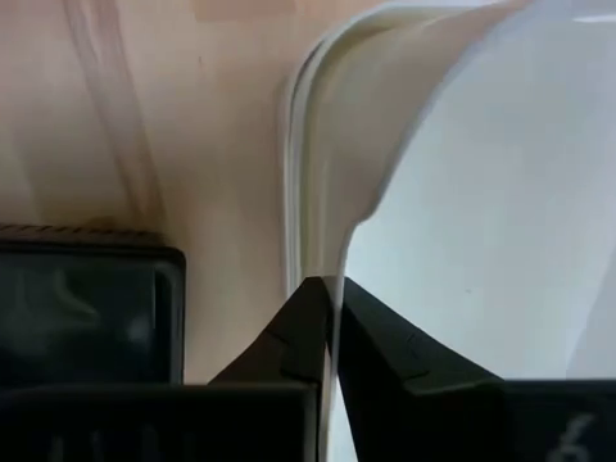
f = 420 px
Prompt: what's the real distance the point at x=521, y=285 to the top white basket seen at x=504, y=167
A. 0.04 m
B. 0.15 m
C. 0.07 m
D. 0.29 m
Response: C

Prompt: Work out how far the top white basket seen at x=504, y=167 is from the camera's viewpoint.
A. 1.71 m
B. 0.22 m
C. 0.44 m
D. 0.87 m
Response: B

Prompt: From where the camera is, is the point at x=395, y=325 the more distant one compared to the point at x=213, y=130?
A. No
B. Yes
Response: A

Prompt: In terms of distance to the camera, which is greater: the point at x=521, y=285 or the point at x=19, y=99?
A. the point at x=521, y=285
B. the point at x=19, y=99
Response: A

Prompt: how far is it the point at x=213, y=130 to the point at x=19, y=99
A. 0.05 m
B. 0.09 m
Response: B

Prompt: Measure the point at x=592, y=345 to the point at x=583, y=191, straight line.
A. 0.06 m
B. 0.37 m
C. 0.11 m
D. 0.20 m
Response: C

